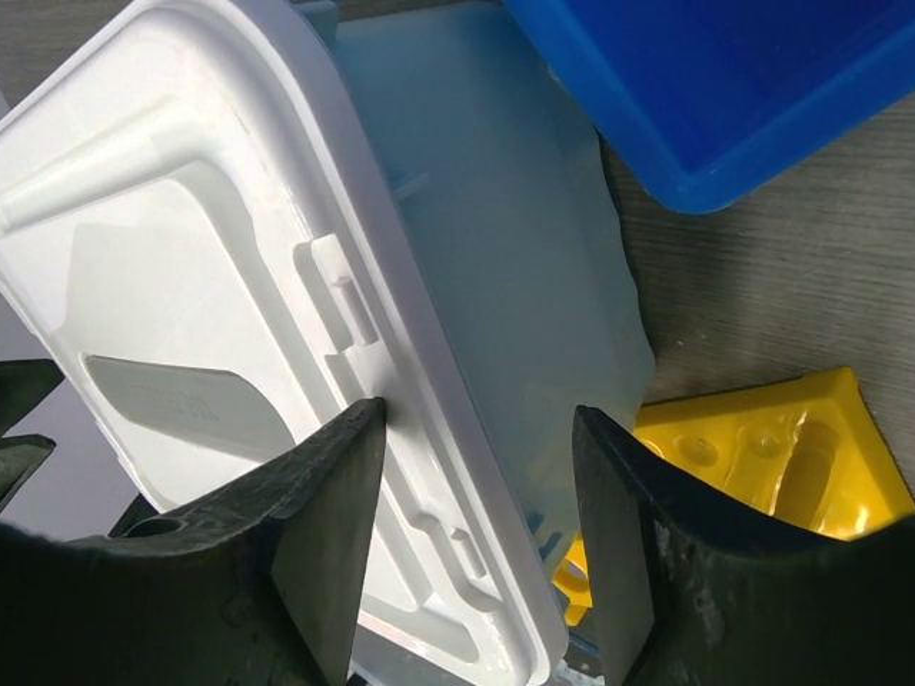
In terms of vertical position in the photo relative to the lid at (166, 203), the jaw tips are further down.
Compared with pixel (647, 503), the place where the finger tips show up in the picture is higher.
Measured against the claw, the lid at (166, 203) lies left.
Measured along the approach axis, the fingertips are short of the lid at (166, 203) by 4.5 cm.
